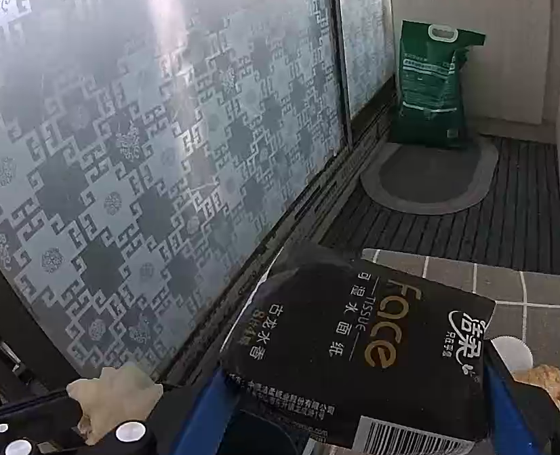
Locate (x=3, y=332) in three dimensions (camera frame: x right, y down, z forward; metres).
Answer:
(-0.301, 0.106, 0.362)

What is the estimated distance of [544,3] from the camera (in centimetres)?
93.8

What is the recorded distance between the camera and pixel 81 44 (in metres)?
0.400

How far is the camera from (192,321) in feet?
2.191

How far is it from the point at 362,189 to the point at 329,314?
3.573ft

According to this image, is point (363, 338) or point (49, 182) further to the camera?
point (49, 182)

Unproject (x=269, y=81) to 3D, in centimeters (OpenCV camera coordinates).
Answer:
(-2.6, -27.3, 74.9)

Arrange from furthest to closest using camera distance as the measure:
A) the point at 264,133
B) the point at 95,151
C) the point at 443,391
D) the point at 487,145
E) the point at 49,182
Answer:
the point at 487,145 → the point at 264,133 → the point at 95,151 → the point at 49,182 → the point at 443,391

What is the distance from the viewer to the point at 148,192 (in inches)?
21.53

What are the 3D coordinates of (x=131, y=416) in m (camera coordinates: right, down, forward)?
(-0.084, 0.099, 0.198)

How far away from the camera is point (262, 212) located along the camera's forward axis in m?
0.817

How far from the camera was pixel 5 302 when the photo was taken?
0.364 meters

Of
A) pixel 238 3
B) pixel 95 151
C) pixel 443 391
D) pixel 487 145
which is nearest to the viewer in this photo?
pixel 443 391

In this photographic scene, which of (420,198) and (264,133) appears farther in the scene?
(420,198)

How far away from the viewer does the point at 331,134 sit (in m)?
1.034

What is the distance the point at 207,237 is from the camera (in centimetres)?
67.8

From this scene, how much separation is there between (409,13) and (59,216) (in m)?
1.228

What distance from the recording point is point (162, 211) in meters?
0.575

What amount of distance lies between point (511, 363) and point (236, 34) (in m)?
0.627

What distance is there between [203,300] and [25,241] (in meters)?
0.349

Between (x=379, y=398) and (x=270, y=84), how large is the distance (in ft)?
2.409

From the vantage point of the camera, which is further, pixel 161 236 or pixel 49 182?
pixel 161 236

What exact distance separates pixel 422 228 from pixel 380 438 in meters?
0.955
